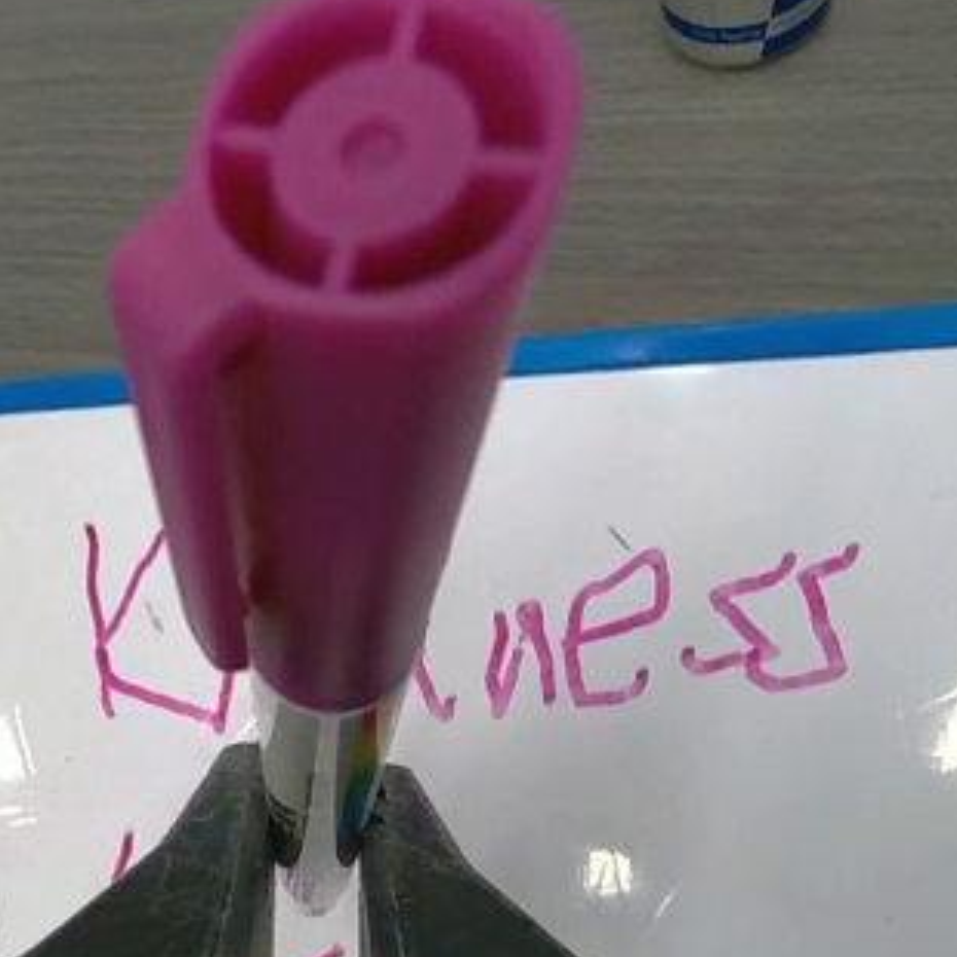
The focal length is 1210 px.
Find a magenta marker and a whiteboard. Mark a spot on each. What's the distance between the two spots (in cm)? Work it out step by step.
Magenta marker: pixel (319, 297), depth ≈ 4.5 cm
Whiteboard: pixel (896, 668), depth ≈ 17.3 cm
Difference across the image ≈ 8.2 cm
Depth difference = 17.3 - 4.5 = 12.8 cm
Straight-line distance = √(difference across the image² + depth difference²) = √(8.2² + 12.8²) = 15.2 cm
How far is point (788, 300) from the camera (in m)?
0.341
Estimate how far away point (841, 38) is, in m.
0.376
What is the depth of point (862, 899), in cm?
17.9
